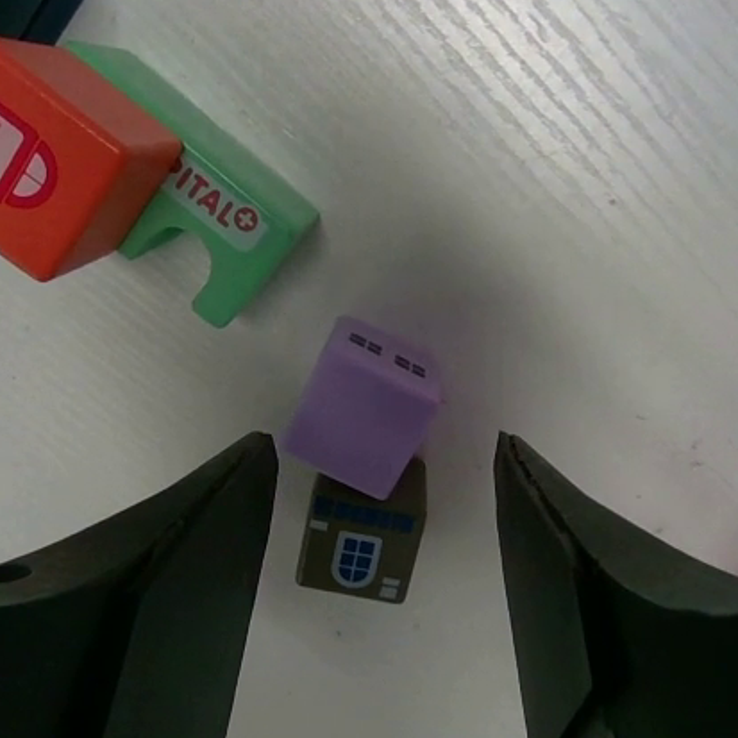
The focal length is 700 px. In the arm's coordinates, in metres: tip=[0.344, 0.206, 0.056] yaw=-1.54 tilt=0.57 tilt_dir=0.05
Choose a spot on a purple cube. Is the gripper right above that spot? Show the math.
Purple cube: at (370, 399)
Going straight down, the gripper lands at: (387, 423)
Gap right in the image ≈ -0.004 m
Gap up in the image ≈ 0.006 m
Image right, in the arm's axes = (cos(yaw), sin(yaw)) = (cos(-1.54), sin(-1.54)) = (0.031, -1.000)
Image up, in the arm's axes = (-sin(yaw), cos(yaw)) = (1.000, 0.031)
Move = gap right × image right + gap up × image up = -0.004 × (0.031, -1.000) + 0.006 × (1.000, 0.031) = (0.006, 0.004) m
Goal = tip + move = (0.344, 0.206) + (0.006, 0.004) = (0.350, 0.210) m
Length of the move = √(0.006² + 0.004²) = 0.007 m
Lined up (within 0.02 m)? 0.007 < 0.02, so yes
